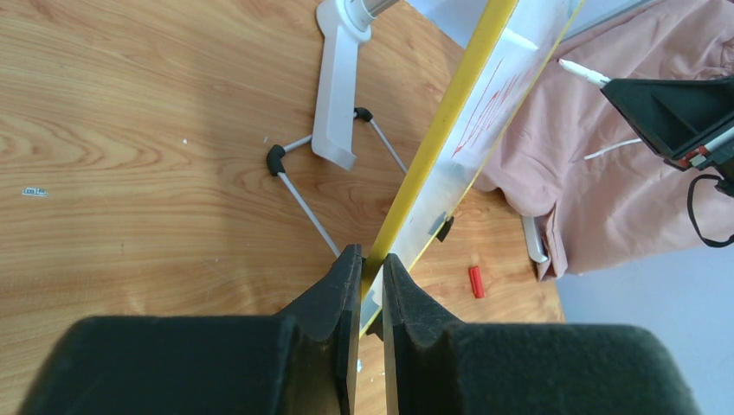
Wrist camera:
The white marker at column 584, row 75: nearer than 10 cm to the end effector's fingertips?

nope

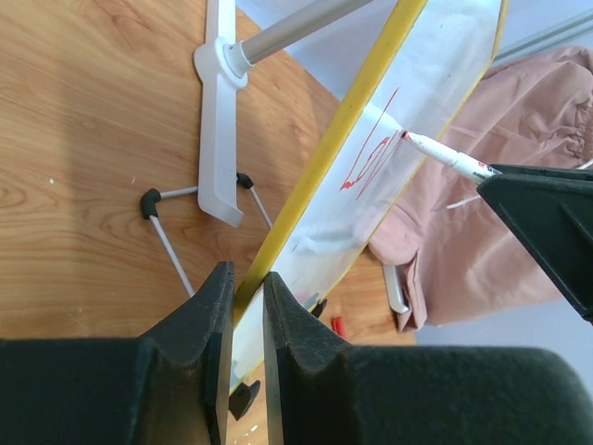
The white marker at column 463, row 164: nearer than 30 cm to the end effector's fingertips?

yep

